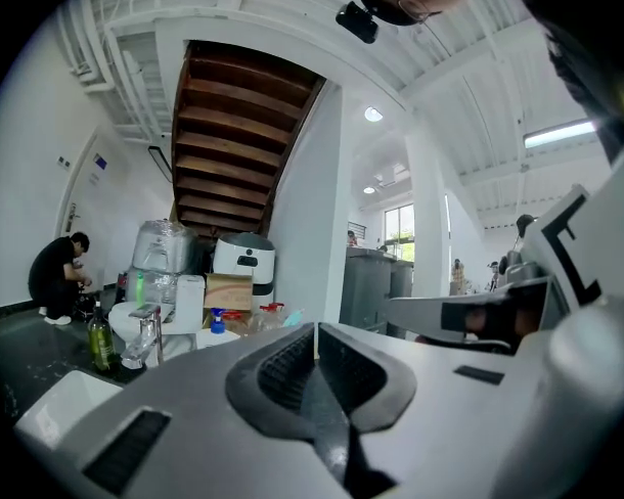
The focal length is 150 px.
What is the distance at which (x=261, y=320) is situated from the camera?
923mm

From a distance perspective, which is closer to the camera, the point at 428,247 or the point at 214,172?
the point at 428,247

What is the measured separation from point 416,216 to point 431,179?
35.0 cm

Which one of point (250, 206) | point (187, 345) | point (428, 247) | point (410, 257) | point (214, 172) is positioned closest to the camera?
point (187, 345)

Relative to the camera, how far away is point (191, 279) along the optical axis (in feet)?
2.697

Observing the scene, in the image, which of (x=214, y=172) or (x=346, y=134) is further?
(x=214, y=172)

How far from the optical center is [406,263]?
142.4cm

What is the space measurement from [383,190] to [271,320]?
7444 mm

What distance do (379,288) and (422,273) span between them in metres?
0.394

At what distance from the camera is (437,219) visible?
990mm

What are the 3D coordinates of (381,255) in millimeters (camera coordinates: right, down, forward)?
(478, 39, 1012)

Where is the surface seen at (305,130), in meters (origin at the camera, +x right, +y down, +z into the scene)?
(-0.091, -1.438, 1.591)

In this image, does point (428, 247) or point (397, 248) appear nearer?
point (428, 247)

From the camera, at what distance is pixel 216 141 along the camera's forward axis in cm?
127.8

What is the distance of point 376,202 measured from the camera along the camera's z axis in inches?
284.99

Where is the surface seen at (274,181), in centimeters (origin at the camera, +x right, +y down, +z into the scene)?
(-44.9, -81.1, 173.4)

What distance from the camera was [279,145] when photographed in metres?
1.466

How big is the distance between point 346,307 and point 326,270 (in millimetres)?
383

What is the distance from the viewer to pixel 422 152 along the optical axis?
1.106m

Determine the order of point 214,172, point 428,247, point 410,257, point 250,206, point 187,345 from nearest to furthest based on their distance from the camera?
point 187,345, point 428,247, point 214,172, point 250,206, point 410,257

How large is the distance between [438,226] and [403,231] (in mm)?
6507

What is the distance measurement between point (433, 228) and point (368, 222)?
22.095 feet

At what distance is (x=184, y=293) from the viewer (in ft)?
2.491
